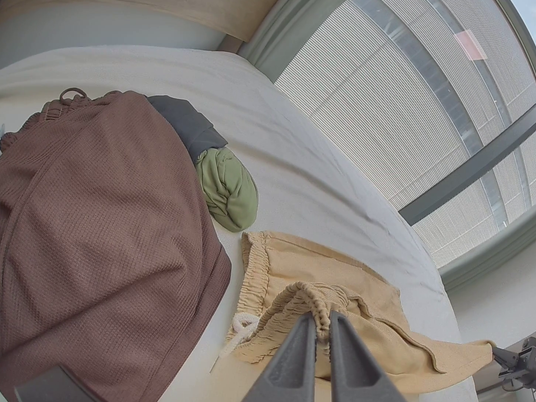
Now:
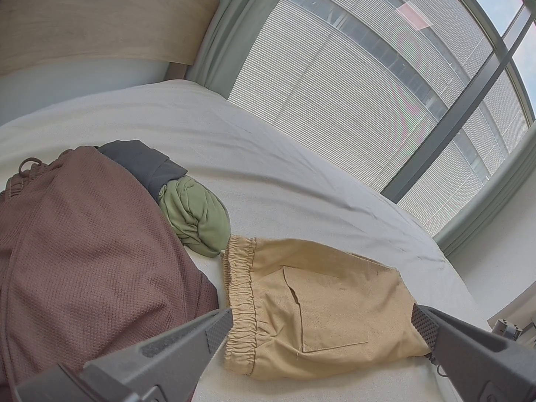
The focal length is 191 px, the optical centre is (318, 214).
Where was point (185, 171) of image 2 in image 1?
[225, 143]
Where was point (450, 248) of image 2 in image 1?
[452, 284]
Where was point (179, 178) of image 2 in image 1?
[220, 148]
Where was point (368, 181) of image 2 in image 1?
[387, 197]
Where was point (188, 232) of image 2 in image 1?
[217, 202]
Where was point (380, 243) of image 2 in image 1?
[389, 260]
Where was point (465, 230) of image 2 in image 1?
[469, 269]
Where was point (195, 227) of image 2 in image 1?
[225, 199]
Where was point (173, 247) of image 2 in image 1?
[201, 212]
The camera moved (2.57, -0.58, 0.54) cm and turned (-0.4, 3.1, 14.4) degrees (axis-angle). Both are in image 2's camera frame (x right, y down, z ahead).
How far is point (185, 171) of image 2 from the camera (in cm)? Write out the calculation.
Match in image 1: (225, 143)
Lens distortion: too large to triangulate
Estimated depth ≈ 27.3 cm
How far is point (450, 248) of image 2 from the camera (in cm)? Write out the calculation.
Match in image 1: (452, 284)
Lens distortion: too large to triangulate
Estimated depth ≈ 169.1 cm
